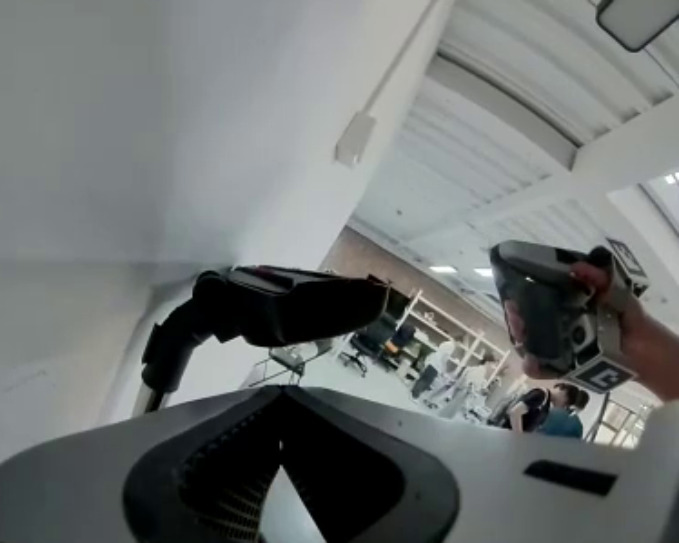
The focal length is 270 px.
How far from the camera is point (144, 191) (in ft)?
0.420

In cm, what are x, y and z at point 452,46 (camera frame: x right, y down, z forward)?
(76.3, -134.0, 137.1)

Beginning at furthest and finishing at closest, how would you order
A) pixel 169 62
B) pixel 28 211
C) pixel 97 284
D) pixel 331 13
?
1. pixel 331 13
2. pixel 97 284
3. pixel 169 62
4. pixel 28 211

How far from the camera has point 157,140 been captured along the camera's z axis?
0.115 meters

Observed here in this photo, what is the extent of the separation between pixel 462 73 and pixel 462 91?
134 millimetres

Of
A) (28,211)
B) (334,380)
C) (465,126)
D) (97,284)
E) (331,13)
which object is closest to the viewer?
(28,211)

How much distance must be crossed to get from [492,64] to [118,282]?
6.709 ft

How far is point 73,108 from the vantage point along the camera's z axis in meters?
0.062

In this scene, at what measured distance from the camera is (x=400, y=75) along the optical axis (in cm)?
66.0

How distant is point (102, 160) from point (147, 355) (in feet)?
0.597

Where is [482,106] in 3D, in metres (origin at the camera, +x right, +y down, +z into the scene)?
(0.937, -1.003, 1.523)

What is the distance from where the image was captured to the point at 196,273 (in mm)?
261

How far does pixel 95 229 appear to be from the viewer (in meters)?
0.107

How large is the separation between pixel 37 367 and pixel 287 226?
0.441 m

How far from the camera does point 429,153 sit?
8.760ft

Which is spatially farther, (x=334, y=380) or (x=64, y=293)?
(x=334, y=380)

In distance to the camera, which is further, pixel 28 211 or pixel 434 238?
pixel 434 238

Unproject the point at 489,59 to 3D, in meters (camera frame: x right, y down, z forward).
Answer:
(0.955, -1.219, 1.328)

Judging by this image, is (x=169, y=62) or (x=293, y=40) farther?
(x=293, y=40)

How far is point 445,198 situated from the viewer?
335.5 cm

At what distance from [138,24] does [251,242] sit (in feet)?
1.017

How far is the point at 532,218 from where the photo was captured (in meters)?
2.570

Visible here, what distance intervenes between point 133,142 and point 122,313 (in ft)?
0.450
